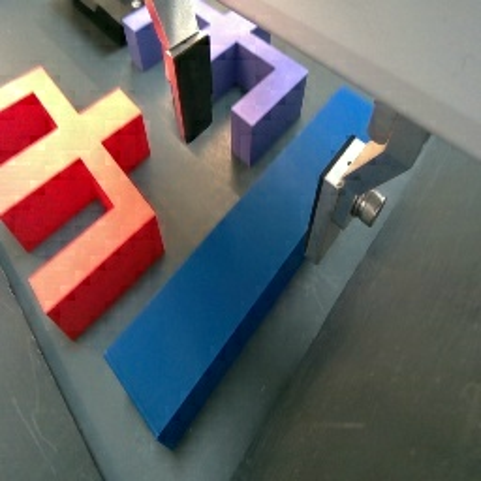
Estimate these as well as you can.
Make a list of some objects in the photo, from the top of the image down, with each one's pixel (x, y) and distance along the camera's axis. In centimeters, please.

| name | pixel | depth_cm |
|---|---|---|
| purple block | [143, 44] | 26.4 |
| black plastic part | [192, 57] | 13.1 |
| purple block | [273, 83] | 22.0 |
| red block | [55, 158] | 18.7 |
| blue rectangular block | [171, 357] | 12.8 |

